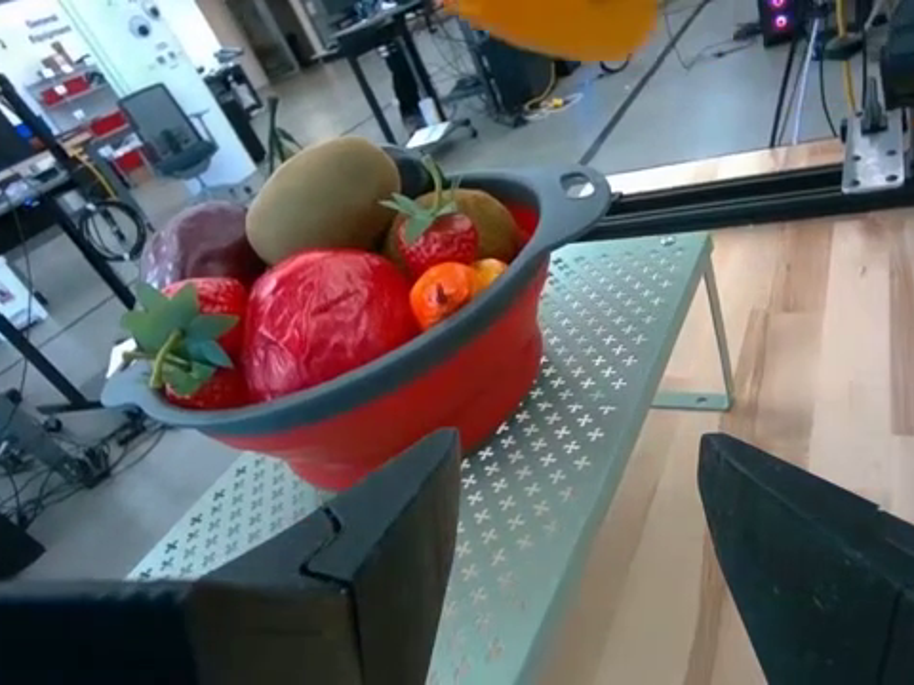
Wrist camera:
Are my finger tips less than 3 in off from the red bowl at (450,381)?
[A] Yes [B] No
B
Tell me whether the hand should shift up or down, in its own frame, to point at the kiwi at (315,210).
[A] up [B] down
A
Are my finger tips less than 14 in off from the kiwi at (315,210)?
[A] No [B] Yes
B
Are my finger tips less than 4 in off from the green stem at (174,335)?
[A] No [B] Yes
A
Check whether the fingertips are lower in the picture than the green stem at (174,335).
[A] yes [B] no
A
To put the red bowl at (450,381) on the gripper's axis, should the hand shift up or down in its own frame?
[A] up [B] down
B
